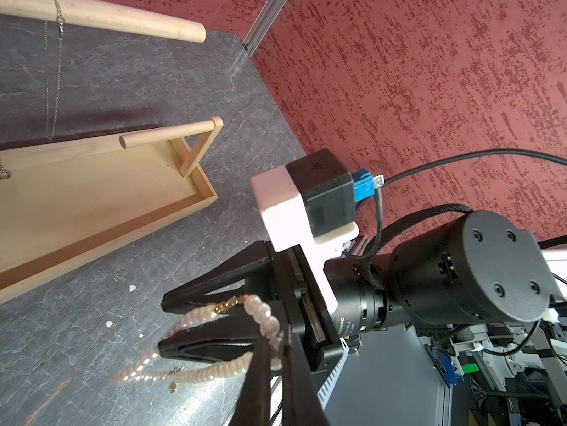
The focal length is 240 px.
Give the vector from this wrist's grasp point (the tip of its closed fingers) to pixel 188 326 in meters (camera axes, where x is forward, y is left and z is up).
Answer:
(0.054, 0.057, -0.017)

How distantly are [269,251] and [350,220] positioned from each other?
64 millimetres

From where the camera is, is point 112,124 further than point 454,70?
No

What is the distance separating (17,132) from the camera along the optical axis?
0.317 metres

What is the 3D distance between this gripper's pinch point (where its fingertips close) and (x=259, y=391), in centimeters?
2.9

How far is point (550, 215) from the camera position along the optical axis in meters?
0.565

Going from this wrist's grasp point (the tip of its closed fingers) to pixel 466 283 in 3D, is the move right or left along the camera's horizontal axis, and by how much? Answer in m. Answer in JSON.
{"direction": "right", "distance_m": 0.106}

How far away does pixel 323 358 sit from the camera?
13.7cm

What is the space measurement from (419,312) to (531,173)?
62.3cm

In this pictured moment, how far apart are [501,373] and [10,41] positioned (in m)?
1.790

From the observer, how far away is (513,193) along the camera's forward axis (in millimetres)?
587

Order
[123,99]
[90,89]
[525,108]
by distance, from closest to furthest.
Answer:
[90,89] < [123,99] < [525,108]

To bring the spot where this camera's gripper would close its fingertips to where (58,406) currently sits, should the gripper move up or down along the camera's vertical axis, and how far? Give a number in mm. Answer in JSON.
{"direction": "down", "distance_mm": 151}

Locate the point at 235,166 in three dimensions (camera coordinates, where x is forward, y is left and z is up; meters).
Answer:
(0.563, 0.114, 0.103)

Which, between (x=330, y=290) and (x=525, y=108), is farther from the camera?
(x=525, y=108)

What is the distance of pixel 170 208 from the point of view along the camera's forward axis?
420 millimetres

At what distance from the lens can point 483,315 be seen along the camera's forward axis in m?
0.139

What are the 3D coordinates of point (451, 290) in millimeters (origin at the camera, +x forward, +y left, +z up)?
(147, -101, -44)

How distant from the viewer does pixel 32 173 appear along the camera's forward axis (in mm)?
310

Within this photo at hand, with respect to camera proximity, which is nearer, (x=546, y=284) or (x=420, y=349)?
(x=546, y=284)

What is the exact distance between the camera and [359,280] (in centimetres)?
19.6

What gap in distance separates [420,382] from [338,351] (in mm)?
818

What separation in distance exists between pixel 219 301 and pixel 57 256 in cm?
26.8

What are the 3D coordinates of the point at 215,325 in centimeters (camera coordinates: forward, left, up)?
(14.7, 4.2, -6.5)

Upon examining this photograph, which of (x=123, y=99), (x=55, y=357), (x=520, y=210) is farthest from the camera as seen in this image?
(x=520, y=210)

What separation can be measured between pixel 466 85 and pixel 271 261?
655 millimetres

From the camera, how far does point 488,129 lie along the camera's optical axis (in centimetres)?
56.9
